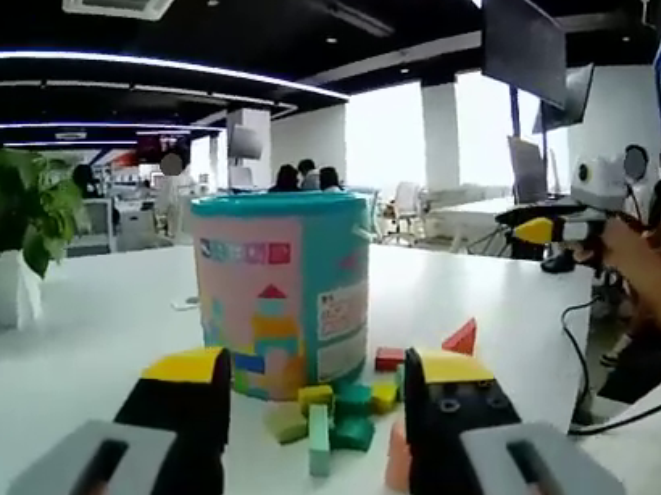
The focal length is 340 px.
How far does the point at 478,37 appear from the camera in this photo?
3.537m

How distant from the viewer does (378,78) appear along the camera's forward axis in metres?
5.248

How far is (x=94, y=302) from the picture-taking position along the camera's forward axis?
54.6 cm

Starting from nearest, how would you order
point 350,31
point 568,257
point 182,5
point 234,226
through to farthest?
point 234,226
point 568,257
point 182,5
point 350,31

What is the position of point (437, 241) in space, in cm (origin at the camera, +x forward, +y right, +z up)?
(458.8, 149.4, 6.5)

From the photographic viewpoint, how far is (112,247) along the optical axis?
7.930ft

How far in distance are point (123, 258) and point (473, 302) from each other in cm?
95.4

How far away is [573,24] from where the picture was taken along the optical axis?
248.6 centimetres

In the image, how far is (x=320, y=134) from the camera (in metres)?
6.187

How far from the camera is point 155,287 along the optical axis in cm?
67.0

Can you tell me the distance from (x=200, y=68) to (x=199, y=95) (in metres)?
1.689

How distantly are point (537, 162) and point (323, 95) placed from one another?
17.873ft

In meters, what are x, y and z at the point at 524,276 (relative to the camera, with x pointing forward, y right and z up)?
(0.703, 0.454, -0.080)

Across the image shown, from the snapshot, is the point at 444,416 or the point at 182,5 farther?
the point at 182,5

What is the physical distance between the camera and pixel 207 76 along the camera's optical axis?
15.853 feet

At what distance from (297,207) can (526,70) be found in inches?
41.31

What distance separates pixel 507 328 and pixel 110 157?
7.177 meters

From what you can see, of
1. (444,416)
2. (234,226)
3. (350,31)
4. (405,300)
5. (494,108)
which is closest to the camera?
(444,416)

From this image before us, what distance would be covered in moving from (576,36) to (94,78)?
698.6 cm

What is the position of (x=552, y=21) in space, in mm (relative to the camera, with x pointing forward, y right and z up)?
(898, 900, 835)

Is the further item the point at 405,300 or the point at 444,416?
the point at 405,300

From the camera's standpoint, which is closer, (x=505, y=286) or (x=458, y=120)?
(x=505, y=286)

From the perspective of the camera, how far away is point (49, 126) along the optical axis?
4654 millimetres
